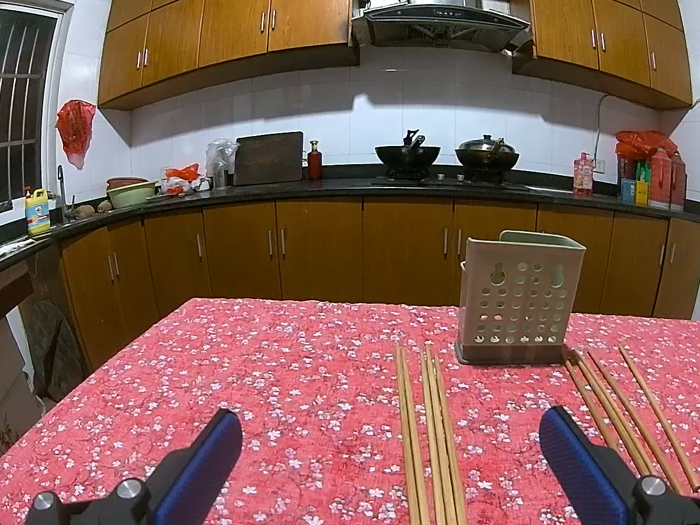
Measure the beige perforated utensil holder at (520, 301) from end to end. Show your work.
Physical size ≈ 15.6 cm
Opposite edges: (513, 364), (526, 231)
Size in the image = √((526 − 513)² + (364 − 231)²) = 134 px
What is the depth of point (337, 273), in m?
1.567
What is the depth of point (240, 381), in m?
0.359
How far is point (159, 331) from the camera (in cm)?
45.7
